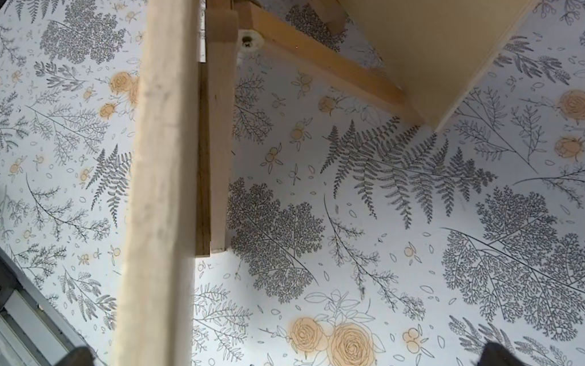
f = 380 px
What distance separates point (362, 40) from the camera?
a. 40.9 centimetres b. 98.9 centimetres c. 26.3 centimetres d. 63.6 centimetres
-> a
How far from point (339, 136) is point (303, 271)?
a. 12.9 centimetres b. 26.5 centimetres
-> a
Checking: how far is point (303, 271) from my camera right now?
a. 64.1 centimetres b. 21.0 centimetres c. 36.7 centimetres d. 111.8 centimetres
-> c
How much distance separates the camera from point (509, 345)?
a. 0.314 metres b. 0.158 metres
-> a
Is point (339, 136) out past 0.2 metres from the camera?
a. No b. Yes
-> b
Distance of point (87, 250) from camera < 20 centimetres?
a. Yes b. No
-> b
